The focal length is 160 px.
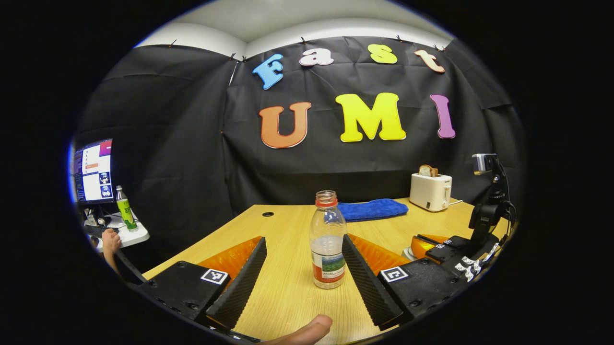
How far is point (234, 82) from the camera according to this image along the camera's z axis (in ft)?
2.476

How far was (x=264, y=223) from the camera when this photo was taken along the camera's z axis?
529mm

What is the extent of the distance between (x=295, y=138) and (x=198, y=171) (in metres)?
0.531

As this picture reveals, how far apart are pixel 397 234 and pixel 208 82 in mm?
1244

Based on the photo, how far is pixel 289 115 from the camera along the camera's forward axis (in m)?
0.735

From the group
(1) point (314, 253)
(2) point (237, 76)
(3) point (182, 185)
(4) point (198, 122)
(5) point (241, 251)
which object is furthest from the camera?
(2) point (237, 76)

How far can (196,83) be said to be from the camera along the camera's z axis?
0.547 m

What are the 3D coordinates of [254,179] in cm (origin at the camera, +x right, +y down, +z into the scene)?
(-27.8, 3.4, 77.9)

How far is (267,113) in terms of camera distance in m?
0.753

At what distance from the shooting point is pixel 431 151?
0.601 meters

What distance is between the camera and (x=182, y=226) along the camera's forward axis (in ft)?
1.648

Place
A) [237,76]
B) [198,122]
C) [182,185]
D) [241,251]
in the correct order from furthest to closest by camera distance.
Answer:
[237,76] → [198,122] → [182,185] → [241,251]

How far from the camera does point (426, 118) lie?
0.575m

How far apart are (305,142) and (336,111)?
24.0 centimetres

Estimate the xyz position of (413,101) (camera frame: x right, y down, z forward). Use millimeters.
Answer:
(601, -461, 597)

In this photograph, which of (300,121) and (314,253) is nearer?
(314,253)

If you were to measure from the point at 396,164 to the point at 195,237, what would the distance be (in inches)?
42.87

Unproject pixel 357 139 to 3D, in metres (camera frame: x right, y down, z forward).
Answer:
(0.244, -0.187, 0.676)

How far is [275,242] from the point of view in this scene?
39.6 cm

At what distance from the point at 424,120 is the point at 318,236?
84.9 centimetres

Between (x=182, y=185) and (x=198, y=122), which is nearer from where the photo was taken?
(x=182, y=185)

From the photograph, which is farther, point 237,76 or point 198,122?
point 237,76

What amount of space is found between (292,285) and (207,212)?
2.109 ft
